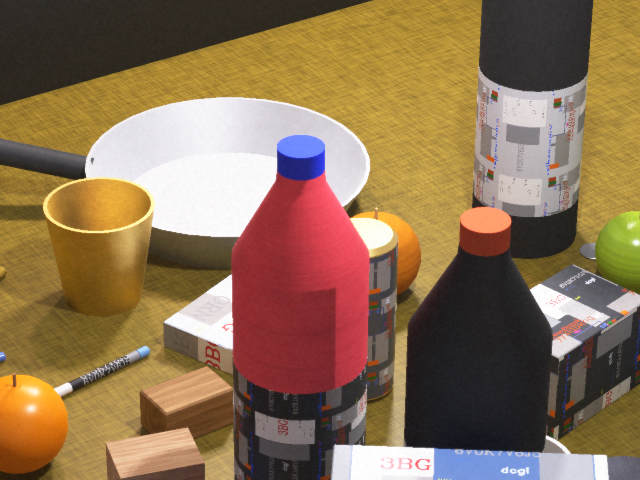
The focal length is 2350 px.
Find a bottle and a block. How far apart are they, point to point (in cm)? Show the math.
Bottle: pixel (298, 325), depth ≈ 147.4 cm
Block: pixel (188, 404), depth ≈ 170.4 cm
Gap in the image plane ≈ 10.5 cm
Depth gap = 170.4 − 147.4 = 23.0 cm
Distance = √(gap in the image plane² + depth gap²) = √(10.5² + 23.0²) = 25.3 cm
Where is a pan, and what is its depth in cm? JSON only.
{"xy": [203, 167], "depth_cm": 206.1}
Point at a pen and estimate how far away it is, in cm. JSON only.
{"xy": [102, 371], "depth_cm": 178.4}
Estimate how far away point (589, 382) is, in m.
1.727
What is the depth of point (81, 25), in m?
2.178
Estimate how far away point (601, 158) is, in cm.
208.9
